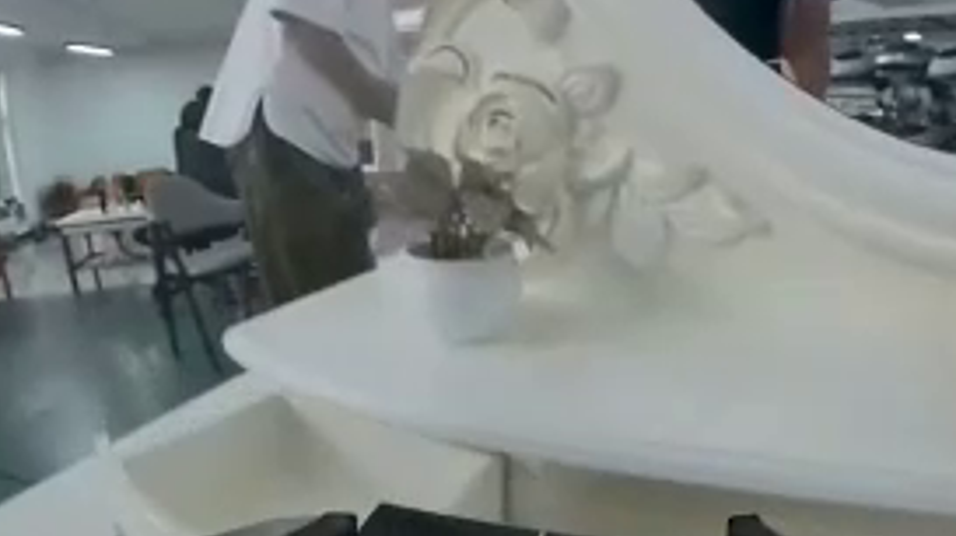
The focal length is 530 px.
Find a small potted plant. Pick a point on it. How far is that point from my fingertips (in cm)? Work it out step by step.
Where the fingertips would meet: at (521, 505), depth ~ 10.7 cm
Small potted plant: at (463, 271), depth ~ 24.3 cm
Forward = object depth - fingertip depth = 24.3 - 10.7 = 13.6 cm
Right of the fingertips ~ -3.5 cm
Down from the fingertips ~ -4.6 cm
Total distance = sqrt(forward**2 + right**2 + down**2) = sqrt(13.6**2 + (-3.5)**2 + (-4.6)**2) = 14.8 cm
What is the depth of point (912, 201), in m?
0.224
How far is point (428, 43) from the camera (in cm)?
31.6
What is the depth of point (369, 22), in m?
1.267
